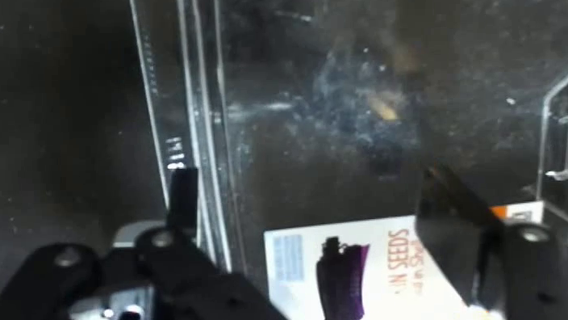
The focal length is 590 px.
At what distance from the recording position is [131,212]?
18.5 centimetres

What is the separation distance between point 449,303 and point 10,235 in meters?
0.15

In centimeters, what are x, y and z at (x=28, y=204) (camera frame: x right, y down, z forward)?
(-8.0, 1.4, 17.7)

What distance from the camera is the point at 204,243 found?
193mm

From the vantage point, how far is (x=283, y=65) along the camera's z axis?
0.17 metres

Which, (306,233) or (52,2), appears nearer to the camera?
(52,2)

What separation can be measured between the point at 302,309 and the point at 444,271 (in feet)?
0.23

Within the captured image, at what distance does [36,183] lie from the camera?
0.574 ft

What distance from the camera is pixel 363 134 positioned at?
18.6cm

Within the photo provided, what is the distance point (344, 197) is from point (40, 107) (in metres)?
0.10

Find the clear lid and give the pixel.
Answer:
[394,11]

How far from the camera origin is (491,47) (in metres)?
0.18

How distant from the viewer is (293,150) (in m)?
0.18

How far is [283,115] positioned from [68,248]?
0.280ft

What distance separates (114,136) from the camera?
6.81 inches

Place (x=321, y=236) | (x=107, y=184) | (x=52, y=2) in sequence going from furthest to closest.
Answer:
(x=321, y=236) → (x=107, y=184) → (x=52, y=2)

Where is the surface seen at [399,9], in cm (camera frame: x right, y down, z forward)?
(3.2, -4.3, 17.1)

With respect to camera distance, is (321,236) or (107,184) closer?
(107,184)
